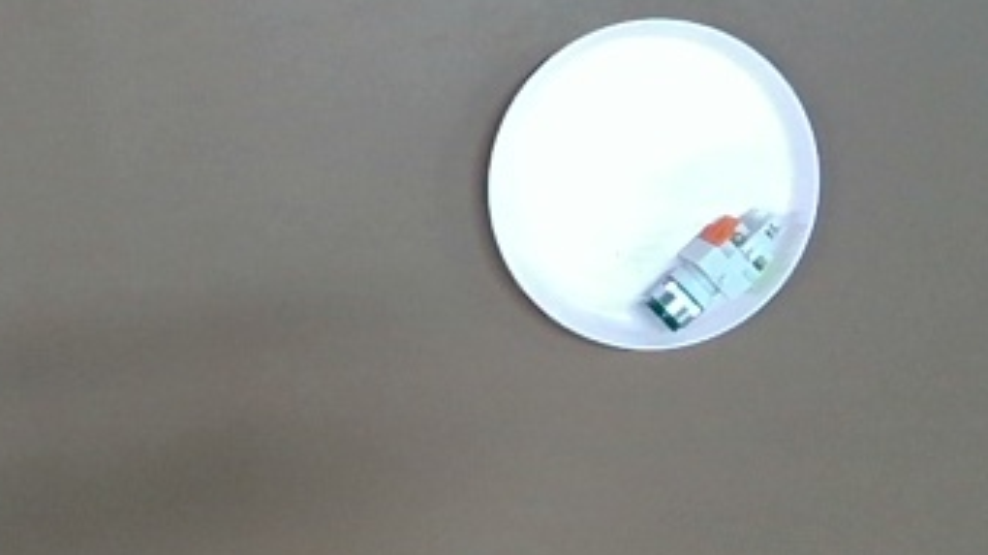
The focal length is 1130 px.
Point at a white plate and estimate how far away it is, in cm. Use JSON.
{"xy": [655, 129], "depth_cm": 63.2}
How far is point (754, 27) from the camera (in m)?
0.630
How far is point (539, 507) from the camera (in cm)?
65.9
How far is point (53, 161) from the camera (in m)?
0.638
